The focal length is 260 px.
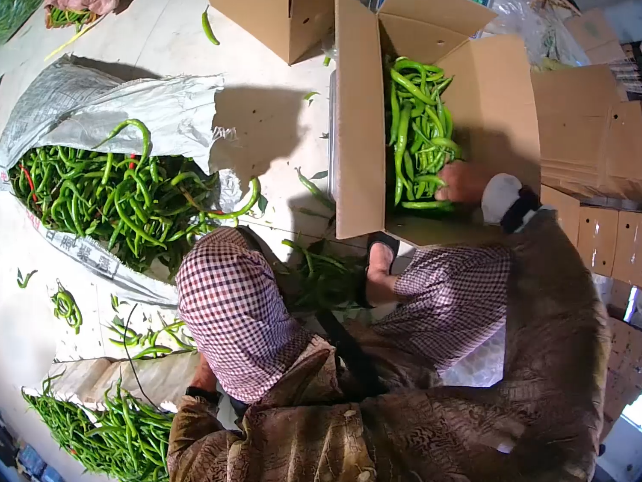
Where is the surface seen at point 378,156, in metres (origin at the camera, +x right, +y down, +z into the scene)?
(0.077, -0.112, 0.333)

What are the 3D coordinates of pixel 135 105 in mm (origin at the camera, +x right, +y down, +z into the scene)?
(-347, -245, 349)

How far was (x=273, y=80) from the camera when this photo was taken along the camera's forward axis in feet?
1.939

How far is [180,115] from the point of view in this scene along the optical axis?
0.367 m

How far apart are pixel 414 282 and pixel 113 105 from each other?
68.6 cm

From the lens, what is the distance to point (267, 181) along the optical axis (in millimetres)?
638

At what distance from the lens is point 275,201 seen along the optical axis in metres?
0.649

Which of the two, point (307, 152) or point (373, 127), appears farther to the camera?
point (307, 152)

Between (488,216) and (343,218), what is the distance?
20.1 centimetres

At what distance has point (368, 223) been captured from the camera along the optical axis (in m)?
0.335

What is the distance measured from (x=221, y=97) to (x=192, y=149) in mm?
340

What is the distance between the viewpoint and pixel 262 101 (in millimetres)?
597

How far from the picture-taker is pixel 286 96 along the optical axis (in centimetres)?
59.3

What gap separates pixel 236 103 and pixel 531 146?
67.0 cm

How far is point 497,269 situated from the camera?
301 mm

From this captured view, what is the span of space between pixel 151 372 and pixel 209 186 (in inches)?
22.53

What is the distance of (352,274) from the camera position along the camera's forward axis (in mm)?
703

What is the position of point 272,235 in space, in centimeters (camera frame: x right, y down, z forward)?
(-12.3, -1.3, 66.0)

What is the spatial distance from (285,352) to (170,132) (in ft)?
1.304
